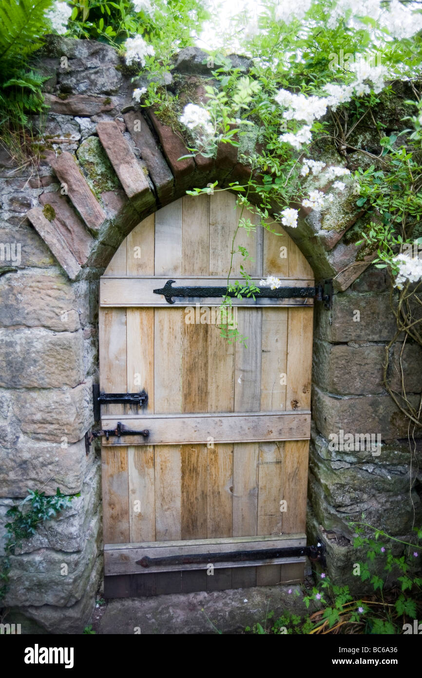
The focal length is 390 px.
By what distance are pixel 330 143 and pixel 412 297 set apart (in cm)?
89

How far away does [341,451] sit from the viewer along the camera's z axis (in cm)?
216

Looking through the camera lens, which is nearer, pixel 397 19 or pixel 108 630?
pixel 397 19

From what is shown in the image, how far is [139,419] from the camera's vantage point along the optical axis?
2219mm

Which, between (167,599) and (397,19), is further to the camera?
(167,599)

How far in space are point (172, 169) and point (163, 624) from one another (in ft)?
7.78

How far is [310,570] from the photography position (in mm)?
2430

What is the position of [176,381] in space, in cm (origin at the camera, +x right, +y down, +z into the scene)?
(-20, 24, 224)

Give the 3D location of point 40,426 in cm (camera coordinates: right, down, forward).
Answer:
(-82, 42, 191)

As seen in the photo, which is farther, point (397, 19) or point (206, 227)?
point (206, 227)

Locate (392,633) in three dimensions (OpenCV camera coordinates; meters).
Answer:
(0.89, 1.46, 1.95)

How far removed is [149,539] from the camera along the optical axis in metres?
2.32

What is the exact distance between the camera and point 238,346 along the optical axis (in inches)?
88.7

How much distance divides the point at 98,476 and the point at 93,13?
238cm

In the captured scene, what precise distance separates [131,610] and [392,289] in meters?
2.25

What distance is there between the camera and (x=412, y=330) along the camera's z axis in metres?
2.06

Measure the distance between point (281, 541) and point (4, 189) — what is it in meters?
2.40

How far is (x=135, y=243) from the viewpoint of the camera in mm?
2143

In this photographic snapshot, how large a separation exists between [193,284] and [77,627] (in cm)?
187

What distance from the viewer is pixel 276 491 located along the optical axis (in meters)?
2.37

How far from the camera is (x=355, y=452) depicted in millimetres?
2154
